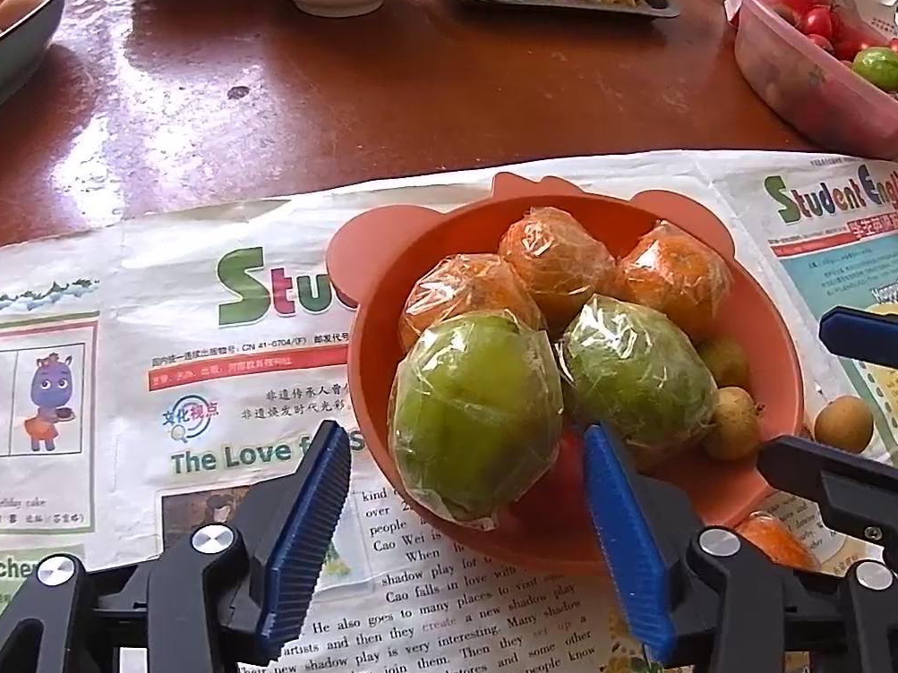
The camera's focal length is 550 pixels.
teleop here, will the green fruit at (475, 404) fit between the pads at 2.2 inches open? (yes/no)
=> yes
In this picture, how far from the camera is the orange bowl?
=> approx. 6.9 inches
